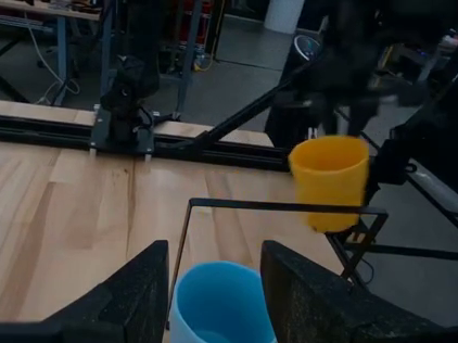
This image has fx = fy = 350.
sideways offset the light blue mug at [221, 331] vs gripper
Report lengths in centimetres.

right: 2.2cm

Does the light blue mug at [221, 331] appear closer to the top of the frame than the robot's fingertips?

no

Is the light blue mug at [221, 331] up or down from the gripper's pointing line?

down

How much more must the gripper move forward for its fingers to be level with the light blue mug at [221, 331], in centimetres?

about 19.3cm

